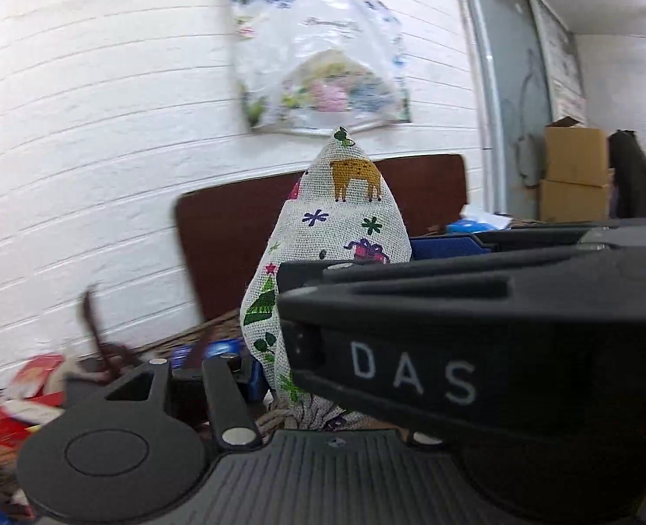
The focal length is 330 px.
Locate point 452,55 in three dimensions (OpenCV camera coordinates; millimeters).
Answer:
(385, -630, 779)

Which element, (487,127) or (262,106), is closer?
(262,106)

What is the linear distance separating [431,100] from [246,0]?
0.55 metres

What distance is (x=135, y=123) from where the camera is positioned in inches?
15.72

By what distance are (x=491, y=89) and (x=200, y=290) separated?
1065mm

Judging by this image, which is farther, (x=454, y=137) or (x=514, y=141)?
(x=514, y=141)

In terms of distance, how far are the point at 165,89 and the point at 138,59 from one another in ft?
0.24

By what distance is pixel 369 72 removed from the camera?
547mm

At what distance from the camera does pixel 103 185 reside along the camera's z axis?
39.2cm

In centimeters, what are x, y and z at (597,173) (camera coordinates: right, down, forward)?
(114.6, -37.8, 95.2)

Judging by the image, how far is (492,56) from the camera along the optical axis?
886 mm

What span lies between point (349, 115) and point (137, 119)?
388 millimetres

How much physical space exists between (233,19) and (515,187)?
1124mm

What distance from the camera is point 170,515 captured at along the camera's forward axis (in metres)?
0.04

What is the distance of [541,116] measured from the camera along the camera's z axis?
3.894 ft

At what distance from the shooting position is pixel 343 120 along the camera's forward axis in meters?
0.58

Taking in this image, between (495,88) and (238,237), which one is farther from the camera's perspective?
(495,88)

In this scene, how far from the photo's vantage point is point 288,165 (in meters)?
0.56

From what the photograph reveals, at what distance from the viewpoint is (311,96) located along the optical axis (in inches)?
20.64

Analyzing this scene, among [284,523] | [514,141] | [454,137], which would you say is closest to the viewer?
[284,523]

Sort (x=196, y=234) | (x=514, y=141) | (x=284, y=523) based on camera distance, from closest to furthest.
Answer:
(x=284, y=523)
(x=196, y=234)
(x=514, y=141)

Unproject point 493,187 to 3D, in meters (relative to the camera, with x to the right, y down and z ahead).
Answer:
(0.583, -0.258, 0.982)

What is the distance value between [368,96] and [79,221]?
563 millimetres
